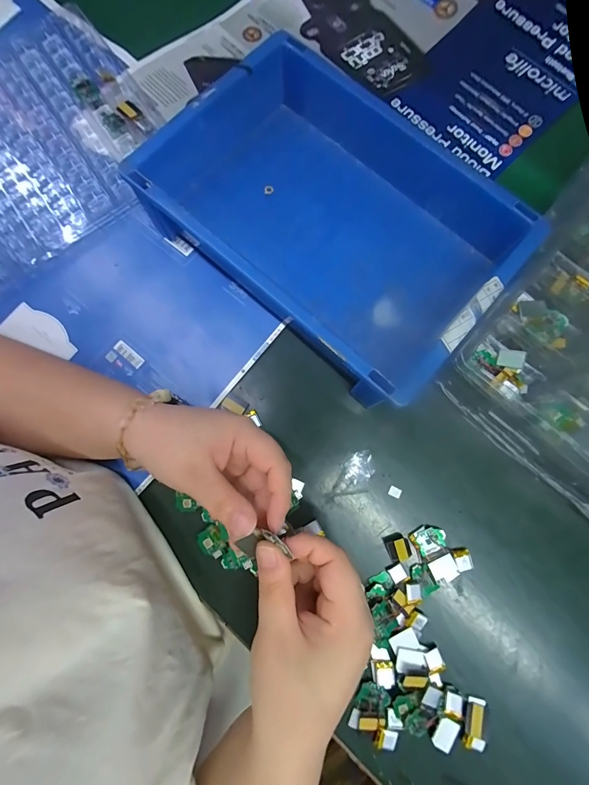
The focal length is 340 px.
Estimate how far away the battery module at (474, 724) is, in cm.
27.2
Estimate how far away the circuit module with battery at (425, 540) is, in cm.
29.5
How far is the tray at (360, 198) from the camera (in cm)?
31.3
